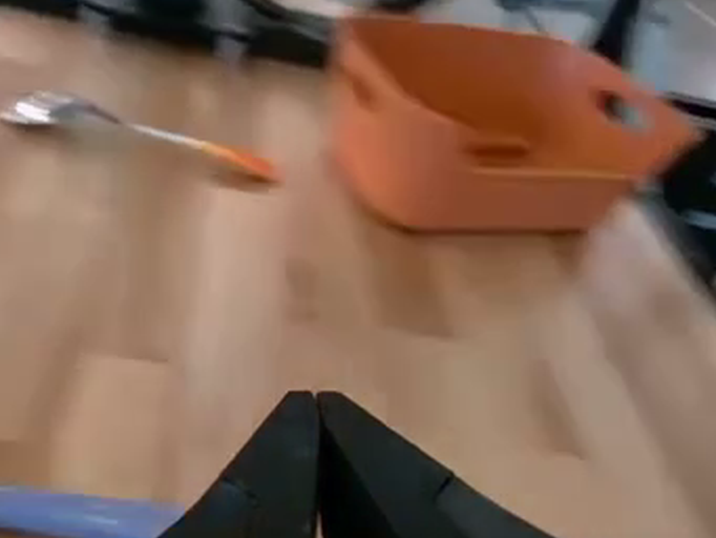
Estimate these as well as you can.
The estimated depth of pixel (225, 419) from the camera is 27 centimeters.
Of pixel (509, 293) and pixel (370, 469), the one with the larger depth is pixel (509, 293).
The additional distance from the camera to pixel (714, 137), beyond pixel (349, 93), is 25 centimeters.
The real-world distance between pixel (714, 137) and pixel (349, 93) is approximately 40 centimeters.
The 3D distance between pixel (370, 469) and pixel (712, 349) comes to 39 centimeters.
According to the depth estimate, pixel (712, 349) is 41 centimeters from the camera.
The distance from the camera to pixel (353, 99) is 42 centimeters.
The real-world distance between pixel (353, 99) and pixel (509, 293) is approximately 15 centimeters.
